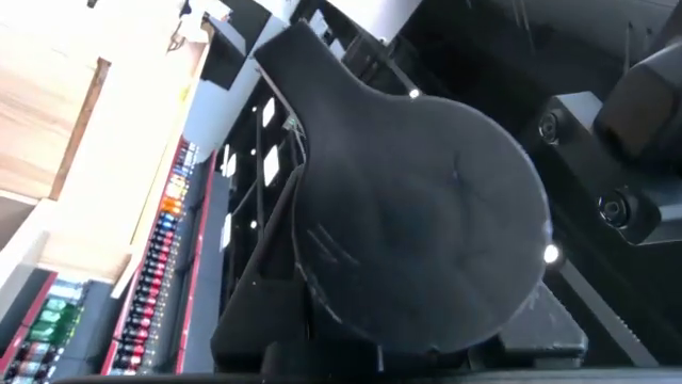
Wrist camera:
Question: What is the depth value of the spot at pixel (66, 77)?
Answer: Depth: 56 cm.

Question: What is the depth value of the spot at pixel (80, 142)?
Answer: Depth: 61 cm.

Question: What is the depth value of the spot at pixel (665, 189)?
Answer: Depth: 15 cm.

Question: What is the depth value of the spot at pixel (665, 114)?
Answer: Depth: 15 cm.

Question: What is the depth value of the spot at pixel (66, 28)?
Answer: Depth: 53 cm.

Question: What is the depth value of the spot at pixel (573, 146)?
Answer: Depth: 19 cm.

